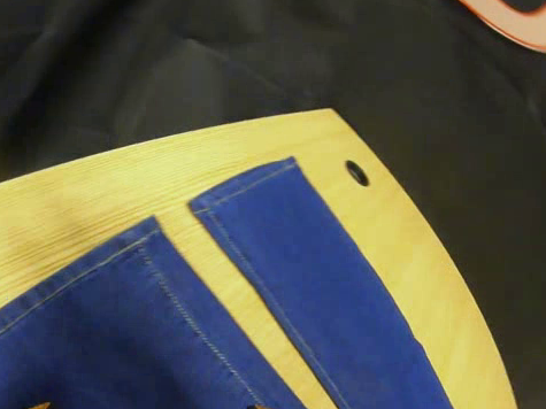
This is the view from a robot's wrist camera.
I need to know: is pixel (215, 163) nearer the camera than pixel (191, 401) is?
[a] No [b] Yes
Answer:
a
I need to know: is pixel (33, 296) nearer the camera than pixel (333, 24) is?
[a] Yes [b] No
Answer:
a
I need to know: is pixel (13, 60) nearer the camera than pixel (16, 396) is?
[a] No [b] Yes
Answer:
a
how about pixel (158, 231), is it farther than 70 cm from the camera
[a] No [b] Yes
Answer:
a
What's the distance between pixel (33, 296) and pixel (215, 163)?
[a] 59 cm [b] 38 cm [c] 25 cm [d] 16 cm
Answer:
c
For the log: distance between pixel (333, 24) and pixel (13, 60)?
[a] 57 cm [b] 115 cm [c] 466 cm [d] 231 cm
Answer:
a
